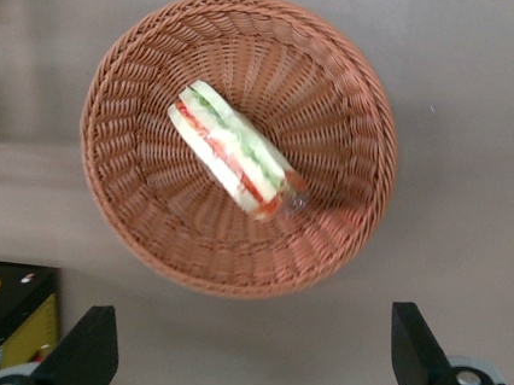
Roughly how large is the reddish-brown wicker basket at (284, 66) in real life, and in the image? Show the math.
Real size ≈ 29.3 cm
Edge pixels: (92, 85), (387, 203)
Size in the image = √((387 − 92)² + (203 − 85)²) = 318 px
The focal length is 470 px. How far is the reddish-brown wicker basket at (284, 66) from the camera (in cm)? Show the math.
Distance = focal length × real size / size in the image = 470 × 29.3 / 318 = 43.3 cm
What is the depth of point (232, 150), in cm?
39.2
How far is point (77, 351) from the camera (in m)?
0.117
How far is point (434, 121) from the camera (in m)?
0.474
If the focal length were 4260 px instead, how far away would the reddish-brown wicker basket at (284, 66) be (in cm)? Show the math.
Distance = focal length × real size / size in the image = 4260 × 29.3 / 318 = 392.5 cm
